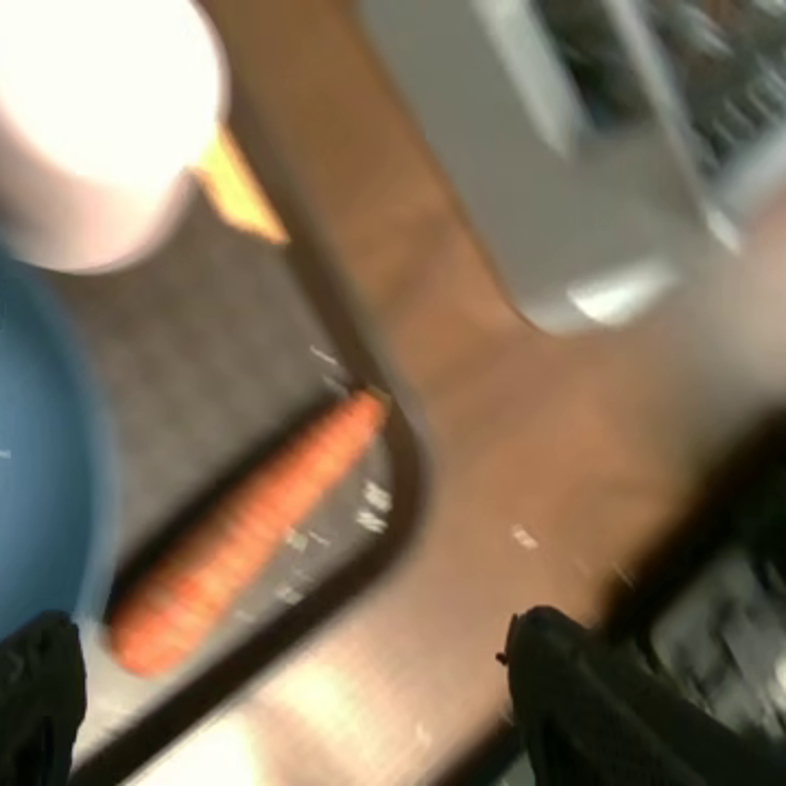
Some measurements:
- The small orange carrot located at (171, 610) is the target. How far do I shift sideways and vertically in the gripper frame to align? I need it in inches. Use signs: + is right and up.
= (-1.5, -3.5)
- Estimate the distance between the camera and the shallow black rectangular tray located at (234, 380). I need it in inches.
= 10.3
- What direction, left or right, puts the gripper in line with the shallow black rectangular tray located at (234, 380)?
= left
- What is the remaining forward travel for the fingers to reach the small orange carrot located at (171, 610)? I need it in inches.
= 4.0
